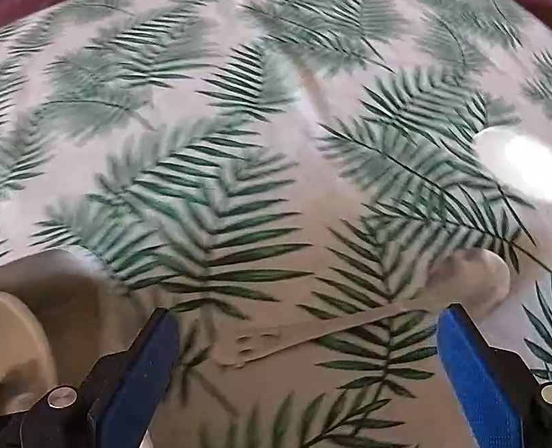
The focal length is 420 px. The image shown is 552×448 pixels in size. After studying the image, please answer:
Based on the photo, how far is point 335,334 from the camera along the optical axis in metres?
0.21

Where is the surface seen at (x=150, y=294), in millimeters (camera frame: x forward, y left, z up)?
(227, 71, -40)

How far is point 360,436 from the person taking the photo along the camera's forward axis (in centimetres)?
18.1

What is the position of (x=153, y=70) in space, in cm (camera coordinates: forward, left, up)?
(34.3, 11.2, 13.6)

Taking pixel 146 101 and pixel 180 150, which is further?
pixel 146 101

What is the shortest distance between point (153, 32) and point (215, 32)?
0.07 m

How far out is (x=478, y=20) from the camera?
1.307ft

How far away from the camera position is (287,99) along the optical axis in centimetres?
31.5

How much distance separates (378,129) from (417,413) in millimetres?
198

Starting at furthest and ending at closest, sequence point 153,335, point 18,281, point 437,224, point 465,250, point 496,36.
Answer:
point 496,36 → point 437,224 → point 465,250 → point 18,281 → point 153,335

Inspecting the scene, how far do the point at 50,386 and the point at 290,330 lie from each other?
0.13m

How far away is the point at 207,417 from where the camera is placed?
18.9cm

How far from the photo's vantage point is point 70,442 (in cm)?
6.6

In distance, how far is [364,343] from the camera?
20.8 centimetres

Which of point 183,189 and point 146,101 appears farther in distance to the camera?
point 146,101

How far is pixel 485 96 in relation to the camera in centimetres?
31.8

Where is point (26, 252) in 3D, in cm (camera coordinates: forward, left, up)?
(24.3, 16.7, -2.0)

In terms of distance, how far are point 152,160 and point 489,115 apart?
26.8 cm

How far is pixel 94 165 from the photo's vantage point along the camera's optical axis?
0.928ft

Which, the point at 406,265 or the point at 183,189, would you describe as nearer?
the point at 406,265

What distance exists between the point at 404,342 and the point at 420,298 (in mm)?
28

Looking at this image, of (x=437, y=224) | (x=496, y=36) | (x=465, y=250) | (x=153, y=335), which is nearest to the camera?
(x=153, y=335)
